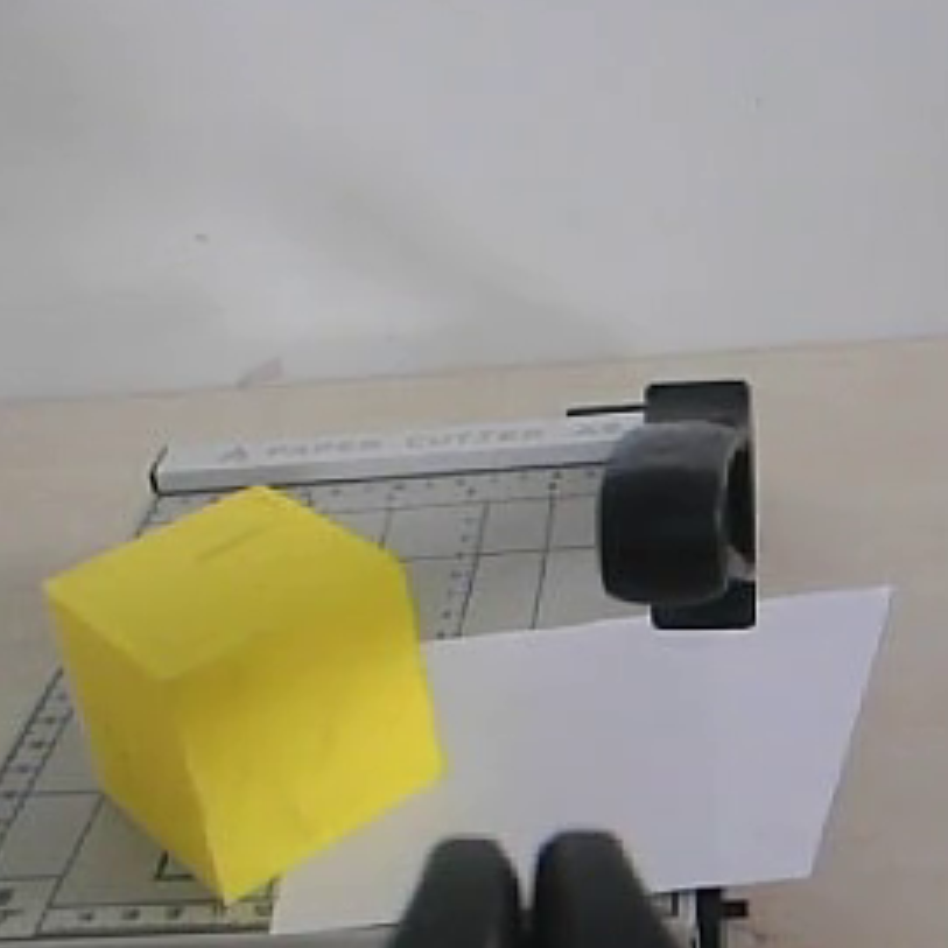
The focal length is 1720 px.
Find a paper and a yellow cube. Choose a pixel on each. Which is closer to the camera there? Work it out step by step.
Paper: at (697, 746), depth ≈ 40.8 cm
Yellow cube: at (239, 641), depth ≈ 36.2 cm
Compare the depths: 36.2 < 40.8
Closer: yellow cube
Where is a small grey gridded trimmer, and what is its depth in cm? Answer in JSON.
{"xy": [61, 935], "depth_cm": 38.2}
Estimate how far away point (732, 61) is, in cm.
63.2
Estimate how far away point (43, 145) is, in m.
0.682
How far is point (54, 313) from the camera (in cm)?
72.2
